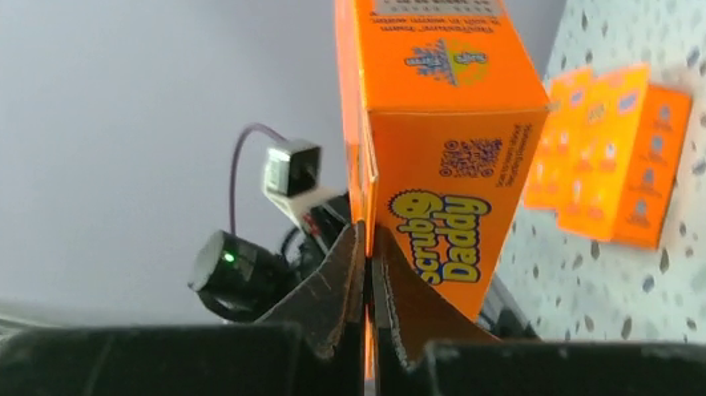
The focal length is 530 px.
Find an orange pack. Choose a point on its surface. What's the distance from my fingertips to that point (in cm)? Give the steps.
Where the fingertips would meet: pixel (369, 236), depth ≈ 14.9 cm
Orange pack: pixel (625, 158), depth ≈ 43.3 cm
Ahead = object depth − fingertip depth = 43.3 − 14.9 = 28.4 cm
Right of the fingertips ≈ 21.0 cm
Down from the fingertips ≈ -3.0 cm
Total distance = √(ahead² + right² + down²) = √(28.4² + 21.0² + (-3.0)²) = 35.4 cm
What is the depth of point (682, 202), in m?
0.414
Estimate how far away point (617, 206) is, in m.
0.427
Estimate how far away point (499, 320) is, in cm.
71.0
